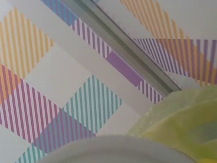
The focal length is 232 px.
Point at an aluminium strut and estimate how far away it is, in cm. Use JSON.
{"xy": [96, 20], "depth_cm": 39.5}
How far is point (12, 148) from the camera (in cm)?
42.9
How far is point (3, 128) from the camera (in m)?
0.418
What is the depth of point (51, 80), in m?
0.425
